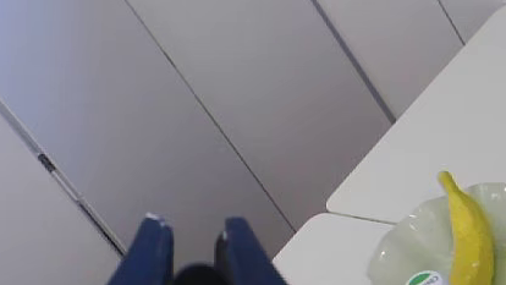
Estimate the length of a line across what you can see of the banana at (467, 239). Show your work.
Real size ≈ 4.2 cm
Edge pixels: (454, 241), (493, 237)
Size in pixels = √((493 - 454)² + (241 - 237)²) = 39 px
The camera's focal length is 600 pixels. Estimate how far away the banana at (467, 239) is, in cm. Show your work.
Depth = focal length · real size / size in pixels = 600 · 4.2 / 39 = 64.6 cm
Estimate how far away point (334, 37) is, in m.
1.653
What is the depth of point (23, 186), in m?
1.303
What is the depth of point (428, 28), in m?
1.410
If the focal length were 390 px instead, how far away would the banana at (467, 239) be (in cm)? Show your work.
Depth = focal length · real size / size in pixels = 390 · 4.2 / 39 = 42.0 cm
